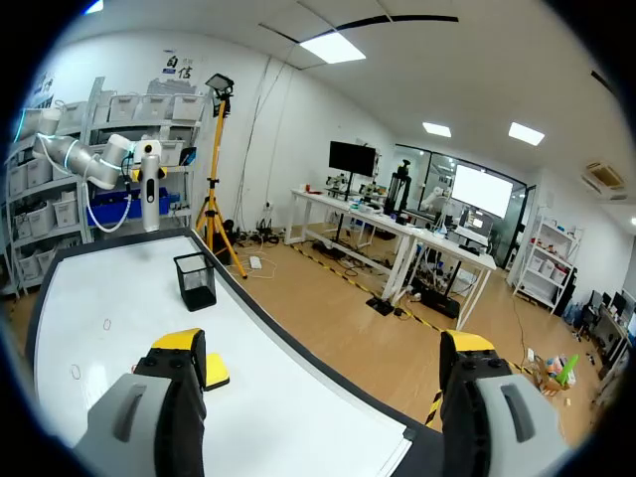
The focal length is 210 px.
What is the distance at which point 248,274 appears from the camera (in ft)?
6.324

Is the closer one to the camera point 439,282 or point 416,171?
point 439,282

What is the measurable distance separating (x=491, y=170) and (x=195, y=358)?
5921mm

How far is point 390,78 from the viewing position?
2.241 m

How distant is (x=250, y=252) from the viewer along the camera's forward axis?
2359 millimetres

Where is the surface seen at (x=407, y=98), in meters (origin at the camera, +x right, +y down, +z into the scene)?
(1.467, -2.500, 2.774)

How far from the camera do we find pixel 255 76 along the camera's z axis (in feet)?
6.565

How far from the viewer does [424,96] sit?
8.061 ft

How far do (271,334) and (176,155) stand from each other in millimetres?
1806

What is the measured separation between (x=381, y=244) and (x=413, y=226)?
1751 millimetres

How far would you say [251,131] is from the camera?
235.8 centimetres

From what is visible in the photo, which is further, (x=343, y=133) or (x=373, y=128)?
(x=373, y=128)

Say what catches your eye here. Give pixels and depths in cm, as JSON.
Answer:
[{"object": "eraser", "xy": [216, 369], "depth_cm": 23.8}]

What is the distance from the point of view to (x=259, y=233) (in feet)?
9.340

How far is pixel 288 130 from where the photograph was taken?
9.107 ft

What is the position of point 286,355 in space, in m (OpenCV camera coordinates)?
(-0.064, 0.198, 0.329)

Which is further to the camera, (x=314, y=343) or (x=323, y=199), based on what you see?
(x=323, y=199)

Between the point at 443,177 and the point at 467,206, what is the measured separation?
147.83 inches
